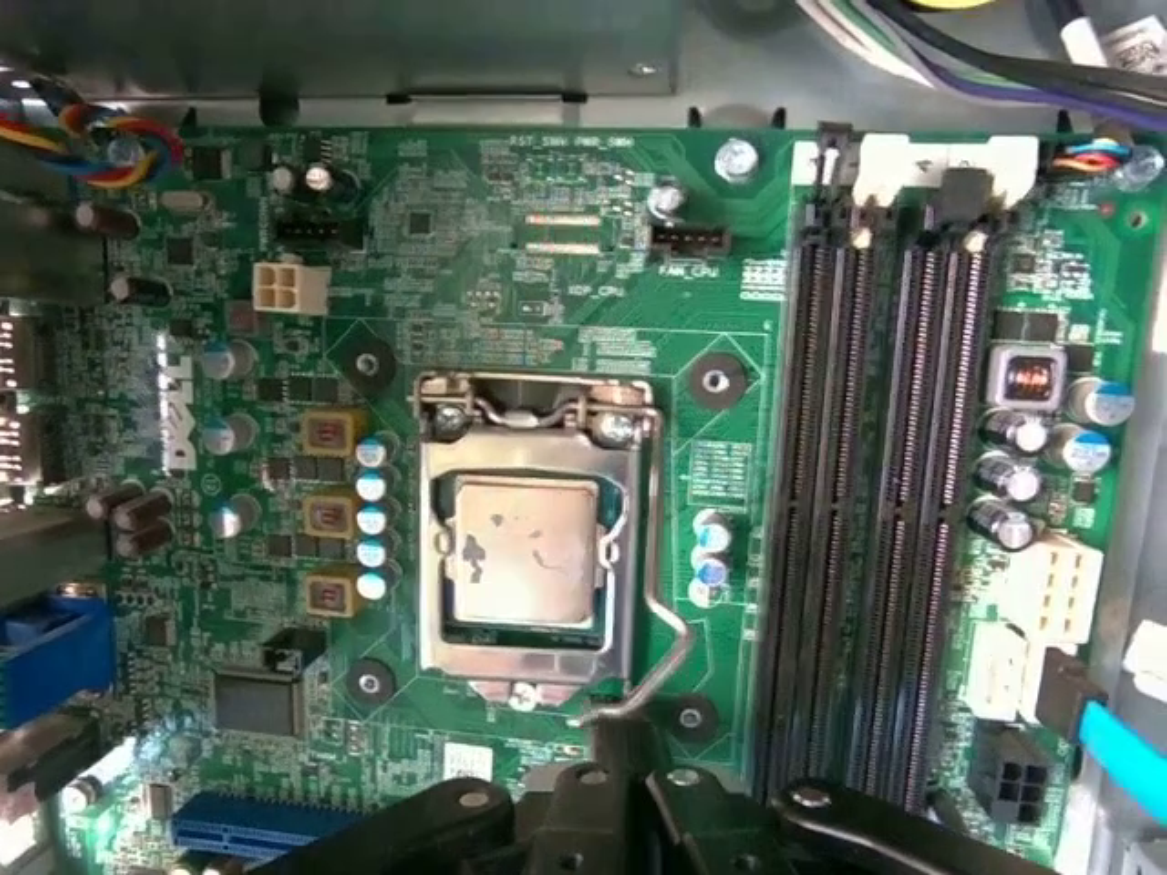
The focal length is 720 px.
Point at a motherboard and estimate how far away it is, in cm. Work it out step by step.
Position in the image: (471, 445)
Opposite edges: (11, 502), (1116, 499)
Size in pixels = sqrt((1116 - 11)**2 + (502 - 499)**2) = 1105 px
Physical size ~ 23.7 cm
Depth = focal length * physical size / size in pixels = 720 * 23.7 / 1105 = 15.4 cm
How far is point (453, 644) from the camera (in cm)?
15.4
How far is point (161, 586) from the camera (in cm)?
16.9
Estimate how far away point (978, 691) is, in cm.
14.3
